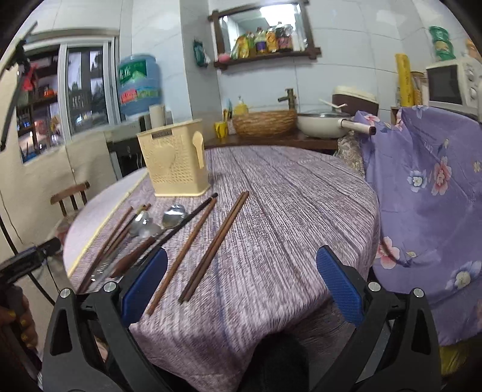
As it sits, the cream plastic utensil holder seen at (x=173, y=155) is 146 mm tall.
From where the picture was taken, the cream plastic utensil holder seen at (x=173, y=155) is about 354 mm away.
